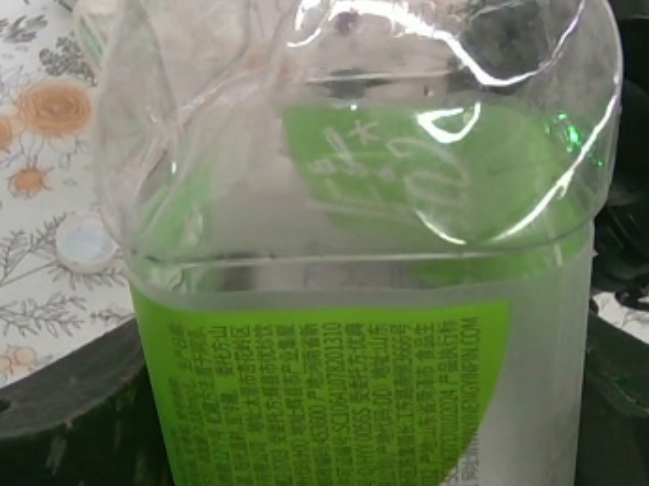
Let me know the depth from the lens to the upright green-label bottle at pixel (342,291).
It's 71 mm away.

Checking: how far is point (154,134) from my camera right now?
I'd estimate 74 mm.

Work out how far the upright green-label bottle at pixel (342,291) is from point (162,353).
approx 22 mm

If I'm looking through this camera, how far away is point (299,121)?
69 mm or so.

